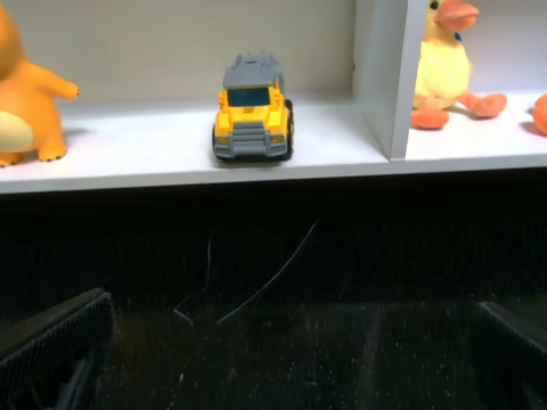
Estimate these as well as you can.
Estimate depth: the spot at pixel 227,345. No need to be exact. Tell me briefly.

27 cm, roughly.

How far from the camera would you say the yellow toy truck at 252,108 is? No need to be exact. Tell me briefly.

Approximately 28 cm.

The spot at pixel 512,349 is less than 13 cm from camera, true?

yep

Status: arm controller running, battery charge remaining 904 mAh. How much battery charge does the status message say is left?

904 mAh

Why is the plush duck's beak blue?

The plush duck's beak isn't blue; it is orange.

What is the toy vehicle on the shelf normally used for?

It is normally used by children for pretend driving and play.

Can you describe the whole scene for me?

A white shelf with a vertical divider holds several toys, including an orange figure on the left, a yellow and grey toy truck in the middle and a yellow plush duck on the right. Below the shelf is a dark, scratched surface, and dark gripper fingers show at the lower left and right edges.

